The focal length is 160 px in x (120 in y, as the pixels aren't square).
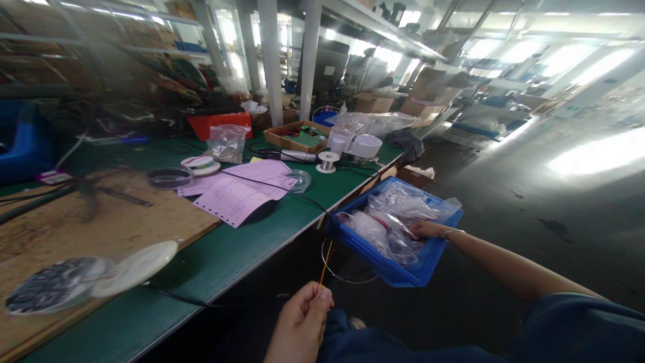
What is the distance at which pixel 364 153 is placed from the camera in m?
0.46

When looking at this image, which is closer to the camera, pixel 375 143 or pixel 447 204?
pixel 375 143

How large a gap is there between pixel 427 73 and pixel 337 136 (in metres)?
1.17

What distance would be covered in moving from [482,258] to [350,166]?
396 mm

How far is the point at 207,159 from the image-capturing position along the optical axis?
0.37m

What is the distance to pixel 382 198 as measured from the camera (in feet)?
1.97

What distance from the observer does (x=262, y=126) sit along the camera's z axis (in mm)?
609

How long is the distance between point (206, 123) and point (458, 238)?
783mm

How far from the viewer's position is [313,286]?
0.732 ft

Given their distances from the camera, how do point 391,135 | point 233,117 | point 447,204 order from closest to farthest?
point 233,117 < point 447,204 < point 391,135

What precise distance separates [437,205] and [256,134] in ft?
2.56

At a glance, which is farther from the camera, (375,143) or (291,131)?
(291,131)

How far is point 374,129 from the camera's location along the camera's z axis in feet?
2.23

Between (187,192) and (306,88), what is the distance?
583mm

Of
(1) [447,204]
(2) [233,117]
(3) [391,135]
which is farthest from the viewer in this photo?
(3) [391,135]

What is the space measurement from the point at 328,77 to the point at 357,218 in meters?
1.11

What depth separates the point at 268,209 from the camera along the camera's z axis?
32.4cm

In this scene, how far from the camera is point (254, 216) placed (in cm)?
30.6

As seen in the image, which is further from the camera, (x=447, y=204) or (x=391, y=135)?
(x=391, y=135)

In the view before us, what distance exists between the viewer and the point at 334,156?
425mm

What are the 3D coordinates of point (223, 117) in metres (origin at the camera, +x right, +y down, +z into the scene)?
(-0.299, -0.248, 0.469)

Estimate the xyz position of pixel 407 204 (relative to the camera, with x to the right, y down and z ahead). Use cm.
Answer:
(30.0, 11.7, 56.0)

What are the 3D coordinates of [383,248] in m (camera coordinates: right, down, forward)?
(0.152, 0.230, 0.401)
